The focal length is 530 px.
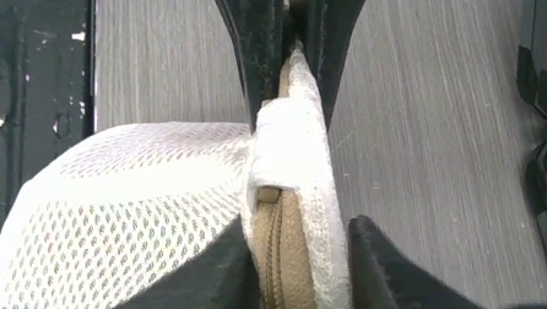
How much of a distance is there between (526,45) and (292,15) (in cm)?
28.6

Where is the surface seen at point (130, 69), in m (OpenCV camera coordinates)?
(-0.102, -0.062, 0.394)

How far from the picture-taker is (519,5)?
43.1cm

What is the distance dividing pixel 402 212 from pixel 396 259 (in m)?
0.28

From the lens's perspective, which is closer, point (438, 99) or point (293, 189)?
point (293, 189)

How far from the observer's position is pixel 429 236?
0.37 m

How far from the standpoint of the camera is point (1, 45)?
1.276ft

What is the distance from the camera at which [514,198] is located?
0.39 meters

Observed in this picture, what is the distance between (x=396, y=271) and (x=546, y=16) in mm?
297

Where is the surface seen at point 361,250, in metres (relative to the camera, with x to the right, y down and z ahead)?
(0.019, 0.021, 0.114)

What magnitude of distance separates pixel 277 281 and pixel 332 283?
11 mm

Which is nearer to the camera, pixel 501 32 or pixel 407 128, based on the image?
pixel 407 128

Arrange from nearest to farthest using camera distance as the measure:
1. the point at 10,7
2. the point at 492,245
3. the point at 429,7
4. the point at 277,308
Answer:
the point at 277,308 < the point at 492,245 < the point at 10,7 < the point at 429,7

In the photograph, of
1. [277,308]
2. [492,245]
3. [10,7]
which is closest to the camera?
[277,308]

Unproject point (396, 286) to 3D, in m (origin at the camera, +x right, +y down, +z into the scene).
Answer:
(0.022, 0.023, 0.090)

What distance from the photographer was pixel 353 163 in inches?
15.15

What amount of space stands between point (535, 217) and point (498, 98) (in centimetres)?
9.6

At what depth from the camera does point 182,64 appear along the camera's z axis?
15.66 inches

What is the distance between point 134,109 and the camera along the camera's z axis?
386 millimetres

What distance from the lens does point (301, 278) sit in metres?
0.11

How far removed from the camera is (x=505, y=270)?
0.37 m

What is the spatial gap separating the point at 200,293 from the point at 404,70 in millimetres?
350

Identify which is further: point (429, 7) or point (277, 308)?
point (429, 7)
